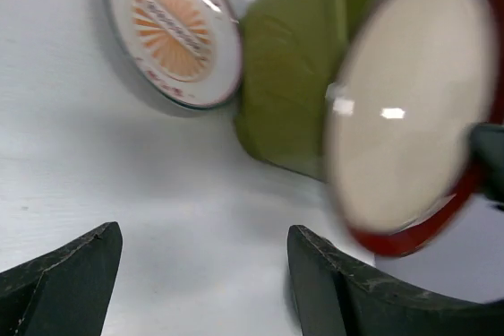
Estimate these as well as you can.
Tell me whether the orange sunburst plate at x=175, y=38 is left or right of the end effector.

left

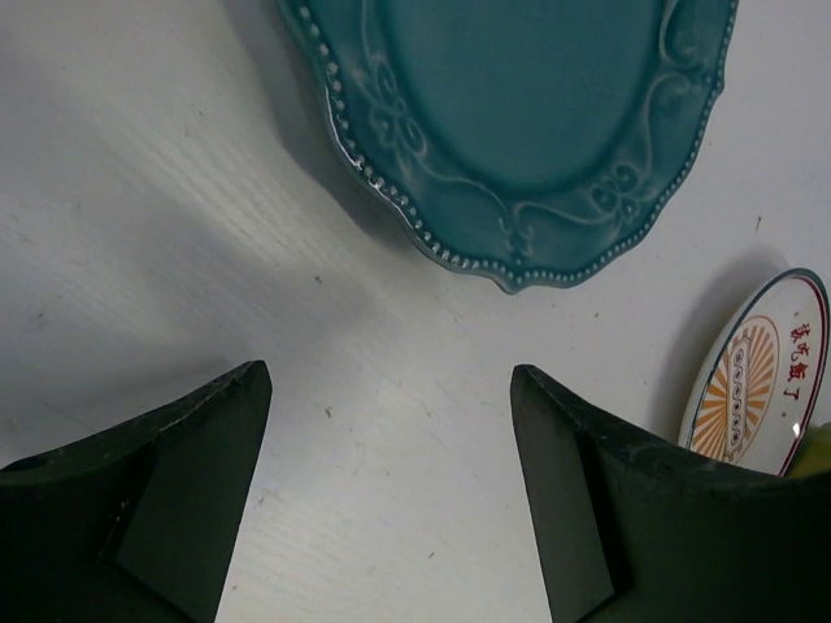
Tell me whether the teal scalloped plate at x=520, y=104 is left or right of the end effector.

right

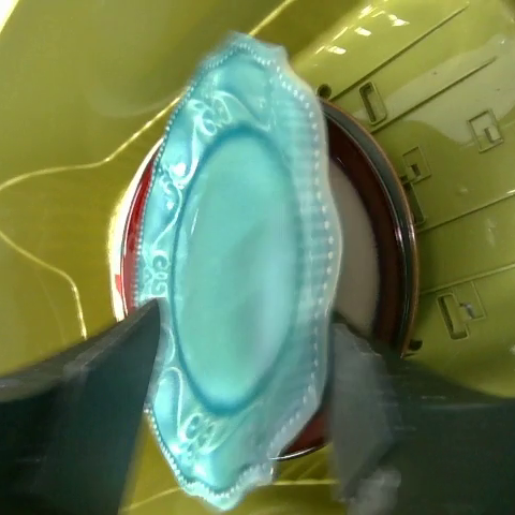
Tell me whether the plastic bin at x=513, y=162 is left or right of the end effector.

right

